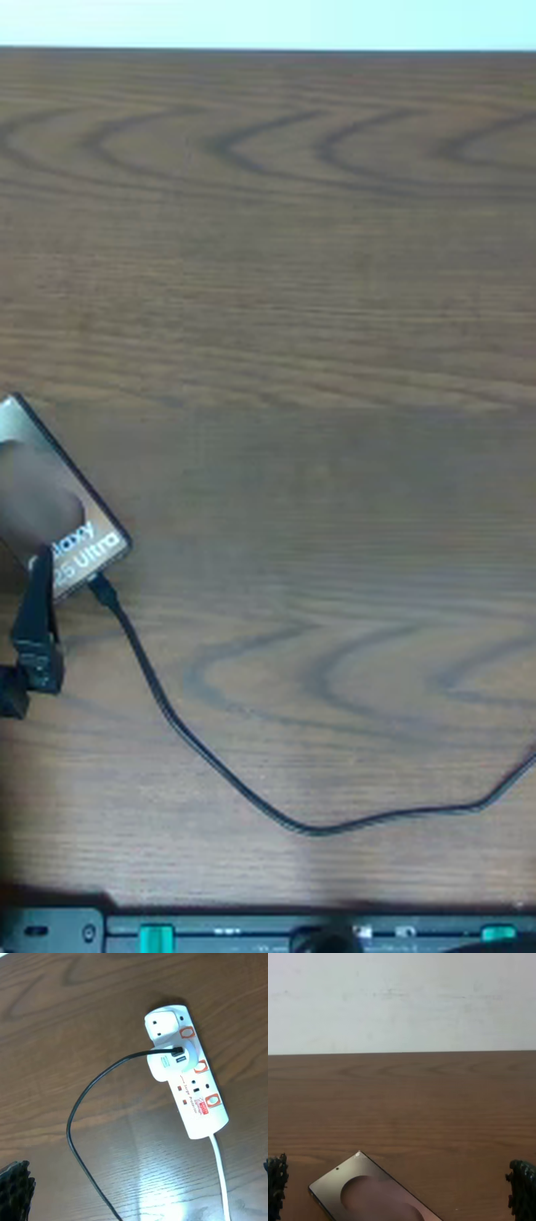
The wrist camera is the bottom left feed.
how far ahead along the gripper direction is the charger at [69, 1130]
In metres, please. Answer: around 0.284 m
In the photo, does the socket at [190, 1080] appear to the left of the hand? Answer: no
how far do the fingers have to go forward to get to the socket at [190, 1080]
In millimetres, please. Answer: around 262 mm
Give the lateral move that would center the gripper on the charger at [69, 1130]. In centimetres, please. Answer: left: 12.7 cm
